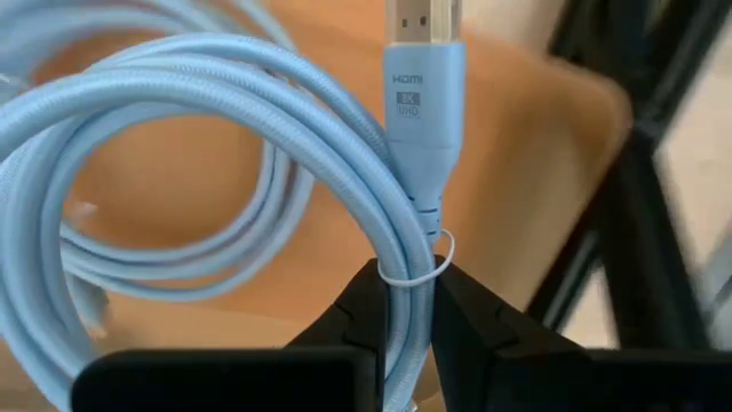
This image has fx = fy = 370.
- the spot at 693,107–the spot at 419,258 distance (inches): 9.1
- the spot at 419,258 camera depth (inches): 3.4
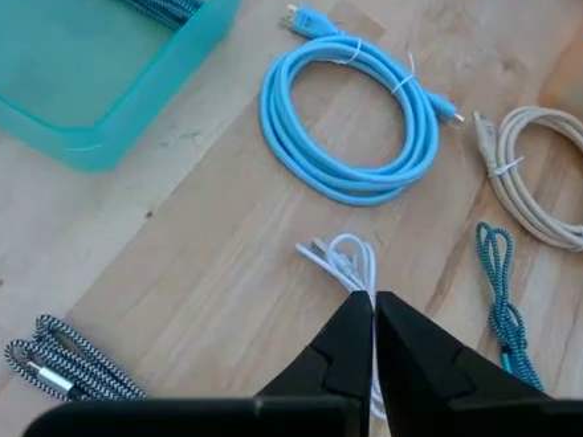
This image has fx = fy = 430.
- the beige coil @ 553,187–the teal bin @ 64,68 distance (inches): 15.7
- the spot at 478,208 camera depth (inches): 13.4
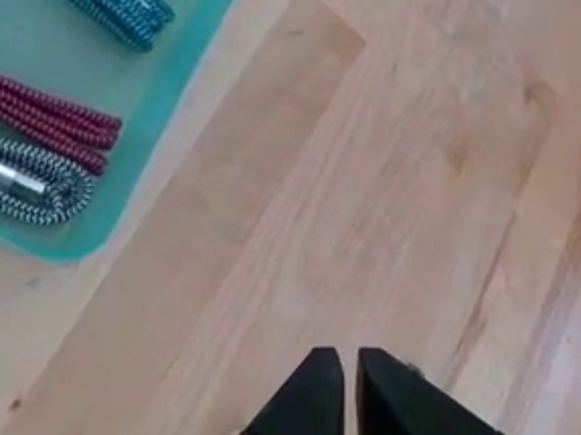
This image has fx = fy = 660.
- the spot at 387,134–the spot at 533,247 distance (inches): 5.0
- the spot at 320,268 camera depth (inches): 13.4
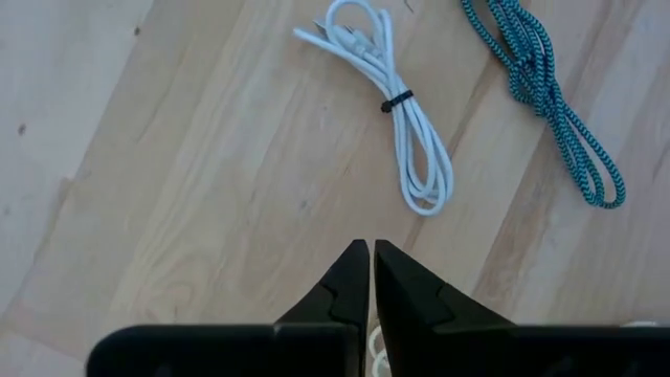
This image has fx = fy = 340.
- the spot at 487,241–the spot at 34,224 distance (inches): 10.2
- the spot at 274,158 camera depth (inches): 7.6
